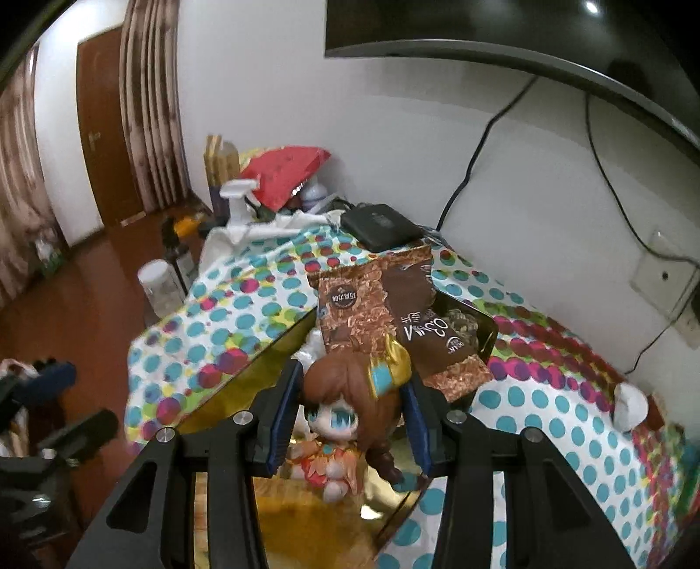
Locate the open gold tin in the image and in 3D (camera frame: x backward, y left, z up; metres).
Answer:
[245,372], at (-0.192, 0.080, -0.058)

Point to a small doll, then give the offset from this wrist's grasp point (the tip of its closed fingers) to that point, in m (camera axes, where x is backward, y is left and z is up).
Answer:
[350,394], offset (0.040, 0.001, 0.003)

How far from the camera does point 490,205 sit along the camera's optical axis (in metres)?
0.34

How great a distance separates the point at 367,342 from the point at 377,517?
0.14 metres

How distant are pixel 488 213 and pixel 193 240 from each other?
1.77 meters

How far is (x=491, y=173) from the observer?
0.31m

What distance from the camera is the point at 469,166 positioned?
318 millimetres

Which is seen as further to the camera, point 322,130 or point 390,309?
point 322,130

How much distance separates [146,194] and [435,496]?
2.83 meters

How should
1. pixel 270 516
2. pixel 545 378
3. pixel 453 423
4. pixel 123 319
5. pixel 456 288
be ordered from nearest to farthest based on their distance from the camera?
1. pixel 453 423
2. pixel 270 516
3. pixel 545 378
4. pixel 456 288
5. pixel 123 319

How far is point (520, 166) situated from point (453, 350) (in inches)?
10.72

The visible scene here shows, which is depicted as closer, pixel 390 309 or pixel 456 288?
pixel 390 309

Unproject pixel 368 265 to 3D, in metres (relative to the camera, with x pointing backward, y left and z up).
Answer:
(-0.226, -0.016, 0.027)

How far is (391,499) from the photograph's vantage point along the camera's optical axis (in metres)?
0.16

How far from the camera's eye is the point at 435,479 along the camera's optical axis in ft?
0.58

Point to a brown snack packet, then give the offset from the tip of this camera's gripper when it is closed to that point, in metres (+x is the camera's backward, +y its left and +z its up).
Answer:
[350, 306], offset (-0.075, 0.000, 0.030)

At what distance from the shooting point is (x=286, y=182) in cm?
50.3

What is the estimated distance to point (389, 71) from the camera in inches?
13.04

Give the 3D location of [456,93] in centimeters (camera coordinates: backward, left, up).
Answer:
(-28.0, -15.4, 29.1)

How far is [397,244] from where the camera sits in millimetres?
412
